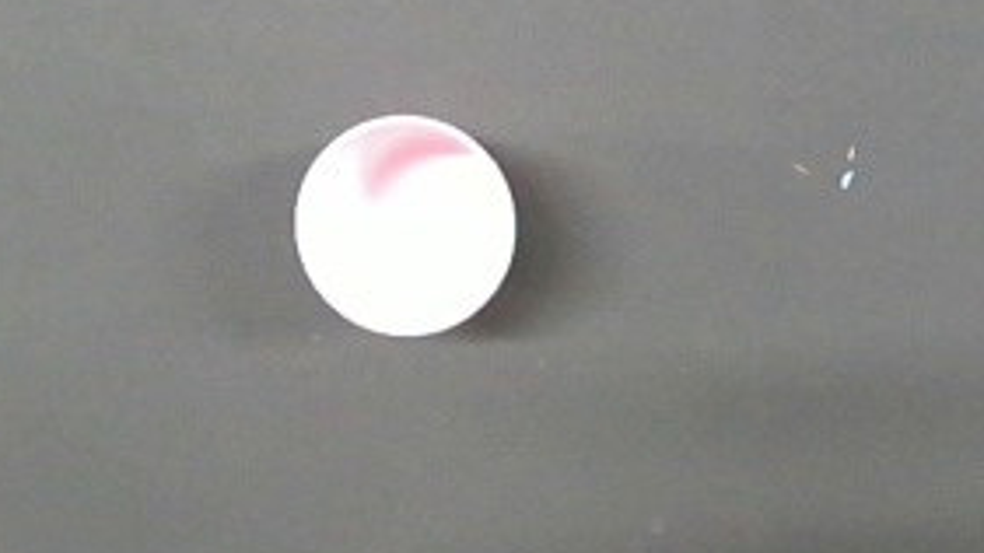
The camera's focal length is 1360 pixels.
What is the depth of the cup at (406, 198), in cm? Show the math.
Actual size ≈ 7.8 cm
Endpoints: (406, 117), (406, 337)
Size in pixels = 337 - 117 = 220 px
Depth = focal length * actual size / size in pixels = 1360 * 7.8 / 220 = 48.2 cm
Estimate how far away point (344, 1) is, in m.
0.531
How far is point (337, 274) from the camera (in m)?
0.483
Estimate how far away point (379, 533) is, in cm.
58.5
